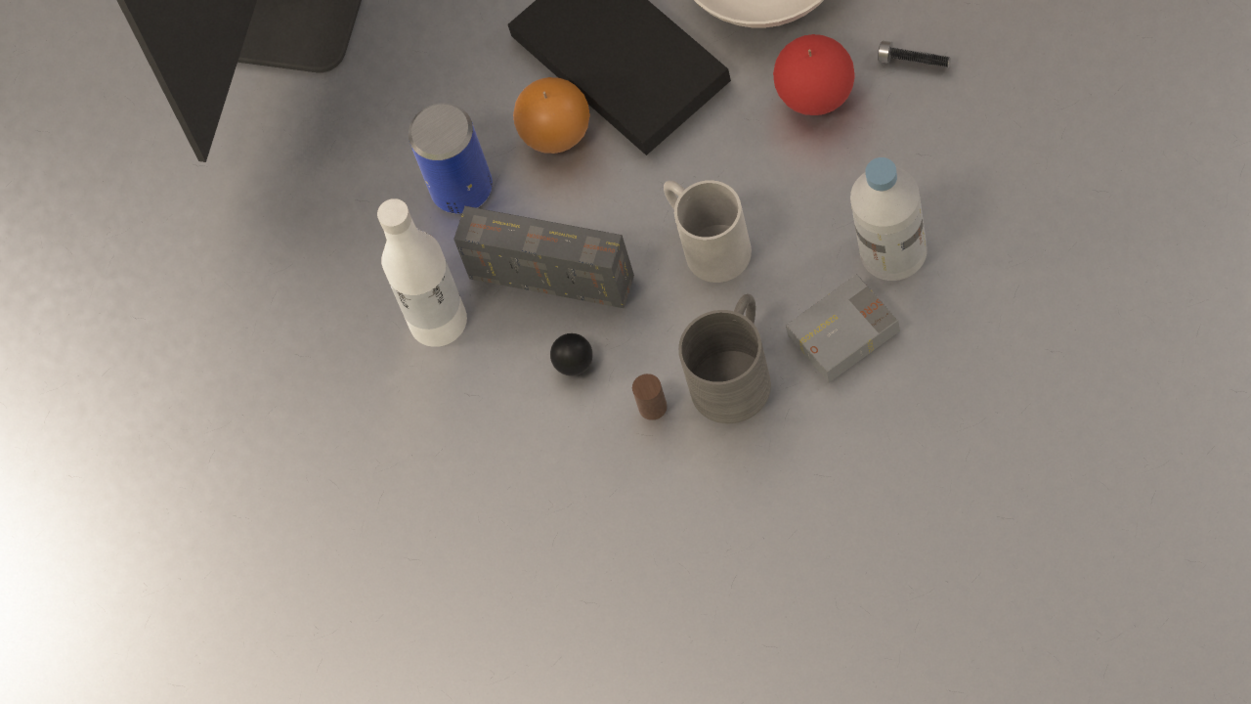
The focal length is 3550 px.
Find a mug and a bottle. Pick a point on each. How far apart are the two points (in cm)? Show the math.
Mug: pixel (725, 364), depth ≈ 353.3 cm
Bottle: pixel (888, 221), depth ≈ 344.7 cm
Difference in the image plane ≈ 20.9 cm
Depth difference = 353.3 - 344.7 = 8.6 cm
Straight-line distance = √(difference in the image plane² + depth difference²) = √(20.9² + 8.6²) = 22.6 cm
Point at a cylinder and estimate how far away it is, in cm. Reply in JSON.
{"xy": [649, 396], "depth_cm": 348.2}
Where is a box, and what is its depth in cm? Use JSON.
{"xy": [624, 63], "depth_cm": 367.9}
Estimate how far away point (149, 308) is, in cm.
366.0
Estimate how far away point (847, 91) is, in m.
3.61
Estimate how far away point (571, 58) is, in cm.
369.0
